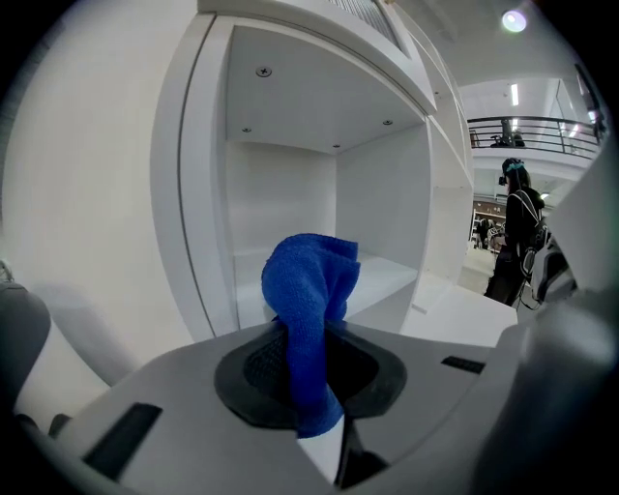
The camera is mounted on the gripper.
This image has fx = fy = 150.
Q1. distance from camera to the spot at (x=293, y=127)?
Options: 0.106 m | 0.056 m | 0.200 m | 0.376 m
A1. 0.200 m

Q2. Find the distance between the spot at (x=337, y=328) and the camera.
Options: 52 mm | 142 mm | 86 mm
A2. 86 mm

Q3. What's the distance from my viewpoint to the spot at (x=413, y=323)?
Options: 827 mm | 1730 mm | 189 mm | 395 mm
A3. 395 mm

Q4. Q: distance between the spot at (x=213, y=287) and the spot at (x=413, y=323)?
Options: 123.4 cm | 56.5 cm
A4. 56.5 cm

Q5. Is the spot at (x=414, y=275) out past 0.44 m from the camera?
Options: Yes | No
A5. No

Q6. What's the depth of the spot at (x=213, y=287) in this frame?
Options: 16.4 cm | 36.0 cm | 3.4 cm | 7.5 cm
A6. 7.5 cm

